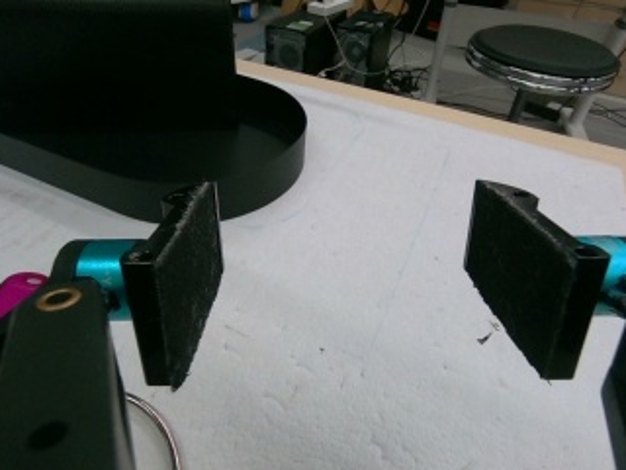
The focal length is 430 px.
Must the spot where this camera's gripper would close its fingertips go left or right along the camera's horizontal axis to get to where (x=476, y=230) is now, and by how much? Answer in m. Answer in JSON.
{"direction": "right", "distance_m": 0.033}

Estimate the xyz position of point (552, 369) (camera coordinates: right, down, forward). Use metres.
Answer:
(0.045, 0.025, 0.080)

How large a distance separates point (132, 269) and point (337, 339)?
0.455 ft

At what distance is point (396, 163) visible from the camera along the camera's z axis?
313 mm

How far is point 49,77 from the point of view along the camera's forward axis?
11.44 inches

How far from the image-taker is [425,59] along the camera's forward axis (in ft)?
7.601

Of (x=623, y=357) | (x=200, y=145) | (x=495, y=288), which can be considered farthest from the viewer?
(x=200, y=145)

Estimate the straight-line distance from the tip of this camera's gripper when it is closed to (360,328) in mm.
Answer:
99

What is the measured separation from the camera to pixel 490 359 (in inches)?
7.60

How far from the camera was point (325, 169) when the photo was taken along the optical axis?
30.3 cm

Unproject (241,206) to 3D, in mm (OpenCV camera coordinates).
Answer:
(-43, -17, 254)

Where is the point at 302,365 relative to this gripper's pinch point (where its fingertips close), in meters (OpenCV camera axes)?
(-0.013, 0.051, 0.074)

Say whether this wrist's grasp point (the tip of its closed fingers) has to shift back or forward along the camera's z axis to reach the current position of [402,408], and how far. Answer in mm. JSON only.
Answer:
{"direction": "forward", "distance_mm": 61}

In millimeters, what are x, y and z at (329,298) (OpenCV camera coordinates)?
(8, 32, 214)

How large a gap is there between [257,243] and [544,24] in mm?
1673

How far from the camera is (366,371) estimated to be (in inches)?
7.29

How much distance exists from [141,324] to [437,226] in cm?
21.7

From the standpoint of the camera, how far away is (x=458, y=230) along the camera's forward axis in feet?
0.854

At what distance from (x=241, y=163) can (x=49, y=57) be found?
5.68 inches

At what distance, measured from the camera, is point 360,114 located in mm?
370

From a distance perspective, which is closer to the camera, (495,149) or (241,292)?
(241,292)

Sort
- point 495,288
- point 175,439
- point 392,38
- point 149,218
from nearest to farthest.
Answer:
point 495,288 < point 175,439 < point 149,218 < point 392,38

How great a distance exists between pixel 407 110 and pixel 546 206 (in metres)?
0.175

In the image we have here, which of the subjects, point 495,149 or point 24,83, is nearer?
point 24,83

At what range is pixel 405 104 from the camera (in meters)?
0.424

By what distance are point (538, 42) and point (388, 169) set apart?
2.840ft

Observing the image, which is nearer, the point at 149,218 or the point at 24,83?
the point at 149,218
